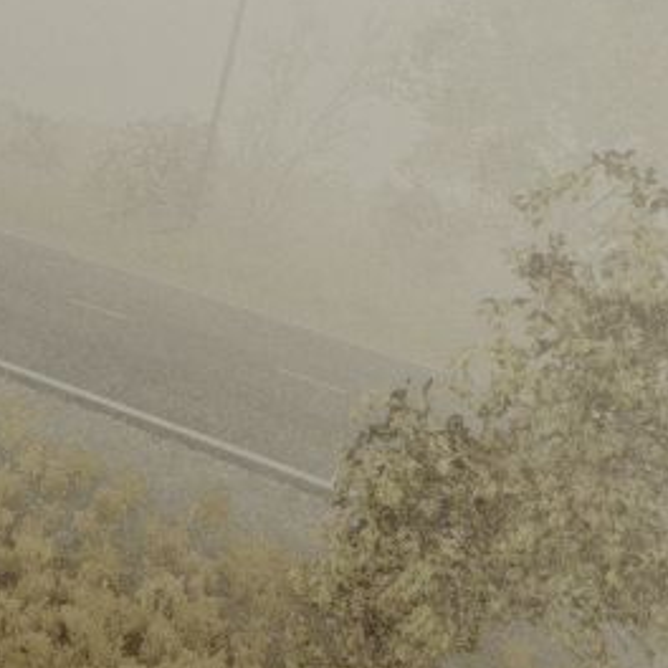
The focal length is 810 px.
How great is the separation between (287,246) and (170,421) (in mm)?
14147

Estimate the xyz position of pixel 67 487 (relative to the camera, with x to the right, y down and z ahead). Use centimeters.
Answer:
(-381, 210, 1146)

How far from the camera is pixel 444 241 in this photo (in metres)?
28.2

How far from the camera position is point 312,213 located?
34.8 m

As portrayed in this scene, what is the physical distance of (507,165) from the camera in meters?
23.0

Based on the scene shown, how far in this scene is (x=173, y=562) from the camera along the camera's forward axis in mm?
10932

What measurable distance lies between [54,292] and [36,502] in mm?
7774

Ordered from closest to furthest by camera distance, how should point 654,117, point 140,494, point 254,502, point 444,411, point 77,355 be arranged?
1. point 140,494
2. point 254,502
3. point 77,355
4. point 444,411
5. point 654,117

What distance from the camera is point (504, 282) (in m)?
32.1

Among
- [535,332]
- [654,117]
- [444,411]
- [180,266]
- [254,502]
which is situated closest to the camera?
[535,332]

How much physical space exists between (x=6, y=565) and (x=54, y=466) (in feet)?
6.31

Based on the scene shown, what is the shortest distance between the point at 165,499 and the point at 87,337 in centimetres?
521

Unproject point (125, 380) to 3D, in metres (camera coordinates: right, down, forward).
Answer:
(-3.92, 0.81, 14.90)

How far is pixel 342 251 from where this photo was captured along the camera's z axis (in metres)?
29.7

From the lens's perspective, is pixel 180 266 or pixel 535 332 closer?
pixel 535 332

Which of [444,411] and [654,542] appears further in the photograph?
[444,411]

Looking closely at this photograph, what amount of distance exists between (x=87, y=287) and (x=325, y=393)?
21.1ft

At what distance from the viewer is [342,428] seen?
15479 millimetres

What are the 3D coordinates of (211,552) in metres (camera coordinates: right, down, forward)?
(-1.73, 2.86, 11.36)

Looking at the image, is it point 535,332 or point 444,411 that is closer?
point 535,332

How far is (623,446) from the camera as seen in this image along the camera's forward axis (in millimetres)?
10122

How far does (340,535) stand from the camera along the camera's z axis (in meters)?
8.68
